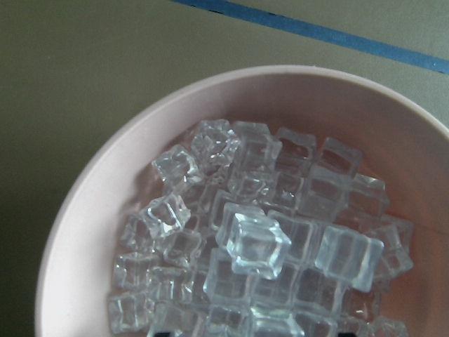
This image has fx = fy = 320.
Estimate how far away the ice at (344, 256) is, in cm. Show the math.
Actual size ≈ 2.6 cm
Endpoints: (320, 248), (375, 266)
Size in the image = sqrt((375 - 320)^2 + (266 - 248)^2) = 58 px
Depth = focal length * actual size / size in the image = 320 * 2.6 / 58 = 14.3 cm
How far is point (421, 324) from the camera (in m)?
0.176
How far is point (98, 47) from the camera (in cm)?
22.7
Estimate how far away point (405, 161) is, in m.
0.166
